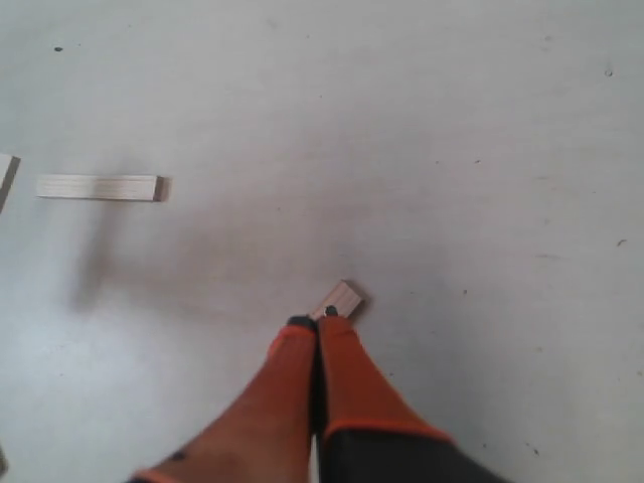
How far away does pixel (230, 460) sit from the point where this was shot (mm)? 62 mm
Are the camera and pixel (248, 319) more than 150 mm apart? Yes
whats closer to the camera pixel (261, 64) or pixel (517, 123) Pixel (517, 123)
Tell me the distance between the camera and pixel (87, 420). Measure in mm. 335 mm
Give me the range from the camera to pixel (167, 150). Measure in mm. 358 mm
So how far away from us is pixel (137, 260) in this picture (mm)? 347 mm
